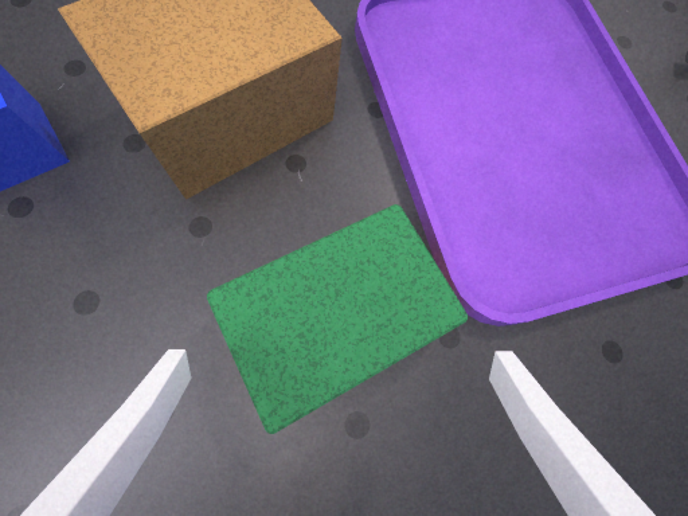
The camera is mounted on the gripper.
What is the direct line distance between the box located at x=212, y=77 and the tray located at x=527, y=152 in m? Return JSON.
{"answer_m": 0.164}
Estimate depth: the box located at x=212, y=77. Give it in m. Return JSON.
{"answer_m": 0.134}
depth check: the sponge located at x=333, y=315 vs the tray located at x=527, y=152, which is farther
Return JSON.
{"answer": "tray"}
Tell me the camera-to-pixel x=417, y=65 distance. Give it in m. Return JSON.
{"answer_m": 0.210}
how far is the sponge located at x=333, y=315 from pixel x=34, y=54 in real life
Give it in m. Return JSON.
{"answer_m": 0.212}
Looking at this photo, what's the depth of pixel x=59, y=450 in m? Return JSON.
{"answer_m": 0.139}
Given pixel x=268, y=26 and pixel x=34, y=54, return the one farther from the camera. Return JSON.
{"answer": "pixel x=34, y=54"}
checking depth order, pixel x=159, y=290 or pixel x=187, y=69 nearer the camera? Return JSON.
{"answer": "pixel x=187, y=69"}
